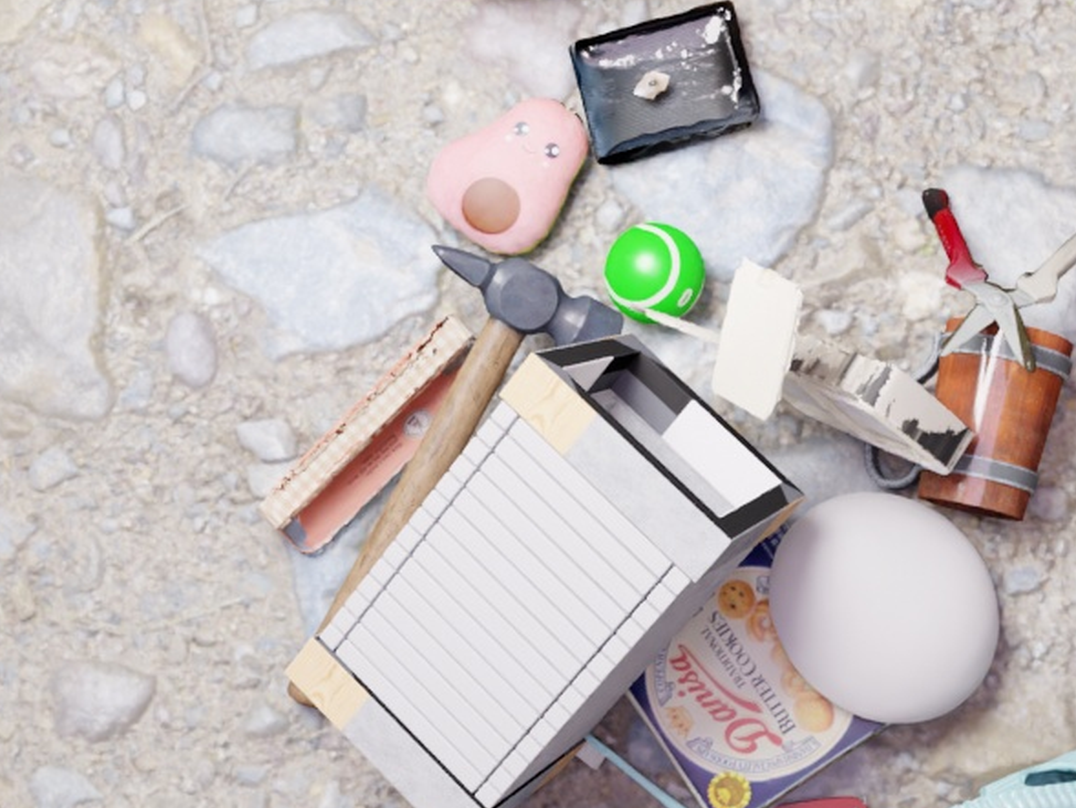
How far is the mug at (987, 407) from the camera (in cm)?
104.3
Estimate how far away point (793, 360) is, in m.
0.945
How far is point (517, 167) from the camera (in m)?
1.085
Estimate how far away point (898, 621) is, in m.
0.991
